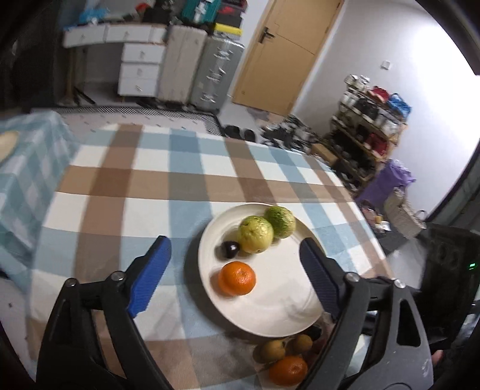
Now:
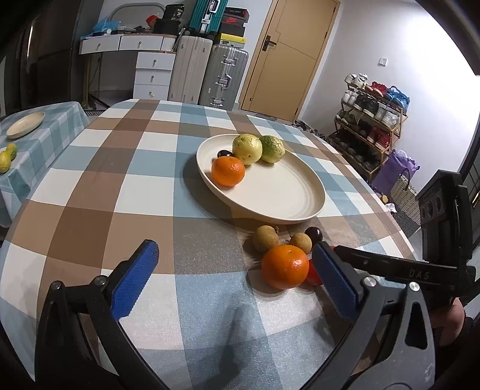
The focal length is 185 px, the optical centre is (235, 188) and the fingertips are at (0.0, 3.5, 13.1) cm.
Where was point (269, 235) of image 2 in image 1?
[276, 350]
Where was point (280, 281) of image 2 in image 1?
[282, 385]
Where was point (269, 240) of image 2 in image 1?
[275, 354]
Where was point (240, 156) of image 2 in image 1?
[247, 250]
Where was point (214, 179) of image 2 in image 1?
[221, 289]
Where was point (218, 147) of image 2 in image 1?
[221, 227]
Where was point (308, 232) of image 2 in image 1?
[310, 333]
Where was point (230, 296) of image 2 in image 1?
out of view
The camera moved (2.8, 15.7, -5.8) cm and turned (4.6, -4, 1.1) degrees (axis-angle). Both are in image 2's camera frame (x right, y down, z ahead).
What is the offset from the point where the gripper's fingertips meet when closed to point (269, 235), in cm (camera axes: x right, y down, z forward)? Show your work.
In image 1: (276, 350)
Lens distortion: too large to triangulate
Depth ≈ 19.1 cm
Right of the camera ≈ 3.7 cm
Down from the camera ≈ 5.0 cm
Offset = (right, down, depth) - fingertips = (3.7, 5.0, 19.1) - (0.0, 3.5, 13.1) = (3.7, 1.5, 6.0) cm
If I closed now, would that point be between the fingertips? no
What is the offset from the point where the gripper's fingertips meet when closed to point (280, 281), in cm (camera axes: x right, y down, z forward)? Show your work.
In image 1: (282, 385)
Lens distortion: too large to triangulate
Depth ≈ 15.2 cm
Right of the camera ≈ 4.2 cm
Down from the camera ≈ 8.6 cm
Offset = (right, down, depth) - fingertips = (4.2, 8.6, 15.2) - (0.0, 3.5, 13.1) = (4.2, 5.1, 2.1) cm
If I closed now, would that point be between the fingertips? no
